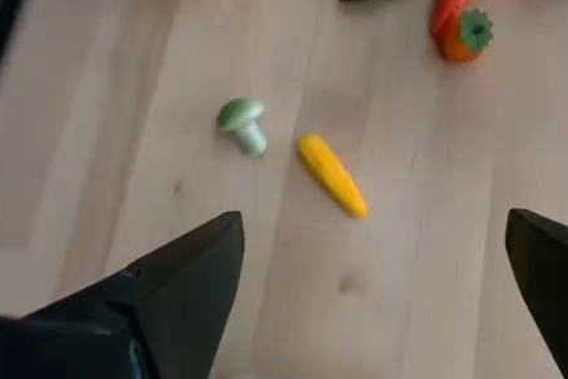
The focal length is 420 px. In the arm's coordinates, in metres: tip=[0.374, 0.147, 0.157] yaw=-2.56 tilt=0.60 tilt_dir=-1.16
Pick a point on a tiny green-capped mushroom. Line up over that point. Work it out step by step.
Tiny green-capped mushroom: pixel (243, 125)
Where the gripper would land: (316, 251)
Gap right in the picture ≈ -0.048 m
Gap up in the picture ≈ 0.075 m
Picture right, in the arm's axes = (cos(yaw), sin(yaw)) = (cos(-2.56), sin(-2.56)) = (-0.836, -0.549)
Picture up, in the arm's axes = (-sin(yaw), cos(yaw)) = (0.549, -0.836)
Move = gap right × picture right + gap up × picture up = -0.048 × (-0.836, -0.549) + 0.075 × (0.549, -0.836) = (0.081, -0.036) m
New position = tip + move = (0.374, 0.147) + (0.081, -0.036) = (0.455, 0.111) m
Distance to move = √(0.081² + (-0.036)²) = 0.089 m
Already lined up (within 0.02 m)? 0.089 ≥ 0.02, so no
